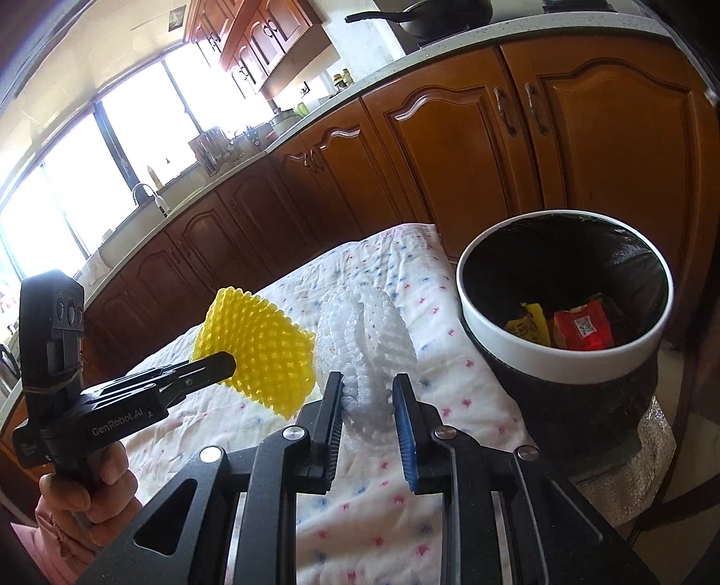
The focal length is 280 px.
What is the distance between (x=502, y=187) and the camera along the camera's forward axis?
1.870 ft

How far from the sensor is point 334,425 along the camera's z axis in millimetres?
86

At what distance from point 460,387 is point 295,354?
11.6cm

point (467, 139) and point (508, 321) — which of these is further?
point (467, 139)

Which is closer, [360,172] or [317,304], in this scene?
[317,304]

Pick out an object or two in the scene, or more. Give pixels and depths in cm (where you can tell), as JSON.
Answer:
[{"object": "trash bin", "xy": [562, 355], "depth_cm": 12.9}, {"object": "white foam net", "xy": [364, 346]}, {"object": "yellow wrapper", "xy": [533, 329], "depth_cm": 20.9}, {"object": "sink tap", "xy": [161, 203], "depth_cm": 136.7}, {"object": "bright window", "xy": [112, 148]}, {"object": "red wrapper", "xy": [582, 330], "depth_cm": 16.6}]

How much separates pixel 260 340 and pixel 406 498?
0.451 ft

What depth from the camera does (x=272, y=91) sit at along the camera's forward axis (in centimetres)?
150.9

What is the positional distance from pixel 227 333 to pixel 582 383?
0.773 feet

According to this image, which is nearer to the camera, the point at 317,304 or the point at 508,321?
the point at 508,321

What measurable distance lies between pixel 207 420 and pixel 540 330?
373mm

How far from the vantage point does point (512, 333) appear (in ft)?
0.693

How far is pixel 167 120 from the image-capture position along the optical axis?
52.13 inches

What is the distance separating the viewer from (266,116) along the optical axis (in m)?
1.694

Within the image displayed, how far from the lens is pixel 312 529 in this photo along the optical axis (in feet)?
0.440

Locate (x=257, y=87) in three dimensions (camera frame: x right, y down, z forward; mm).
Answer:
(-734, -1492, 1323)

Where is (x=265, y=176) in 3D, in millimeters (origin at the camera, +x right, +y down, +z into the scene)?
(-565, -743, 1364)

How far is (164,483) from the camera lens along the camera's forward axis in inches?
8.59
